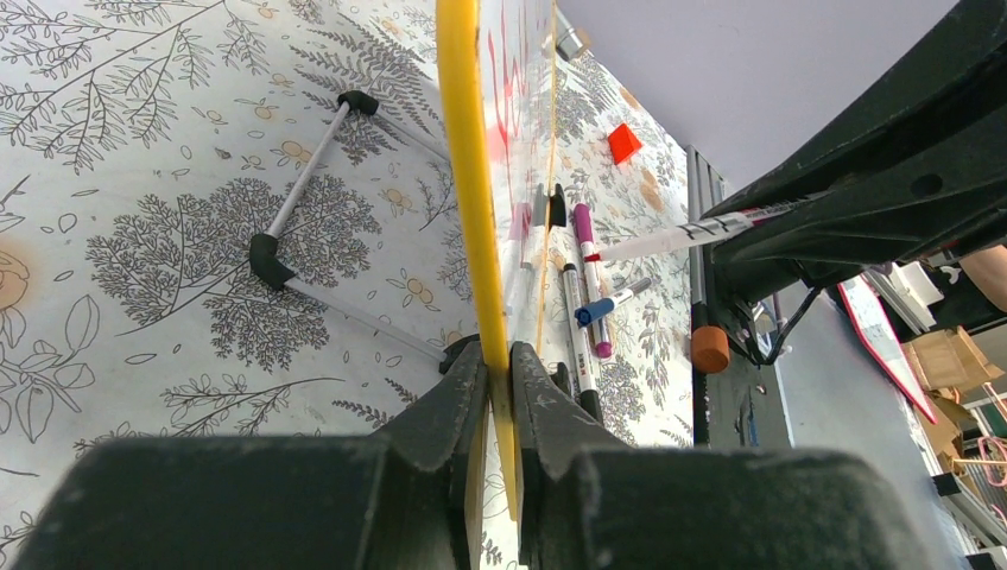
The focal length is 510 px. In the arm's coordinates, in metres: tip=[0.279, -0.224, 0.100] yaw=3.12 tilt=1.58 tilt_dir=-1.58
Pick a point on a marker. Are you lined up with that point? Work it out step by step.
Marker: pixel (582, 213)
Going straight down, the gripper lands at: (362, 456)
Offset right in the picture ≈ 0.142 m
Offset up in the picture ≈ 0.239 m
Picture right, in the arm's axes = (cos(yaw), sin(yaw)) = (cos(3.12), sin(3.12)) = (-1.000, 0.022)
Picture up, in the arm's axes = (-sin(yaw), cos(yaw)) = (-0.022, -1.000)
Move = offset right × picture right + offset up × picture up = 0.142 × (-1.000, 0.022) + 0.239 × (-0.022, -1.000) = (-0.147, -0.236) m
Target = tip + move = (0.279, -0.224) + (-0.147, -0.236) = (0.132, -0.460) m
Distance to move = √((-0.147)² + (-0.236)²) = 0.278 m
Lined up (within 0.02 m)? 0.278 ≥ 0.02, so no
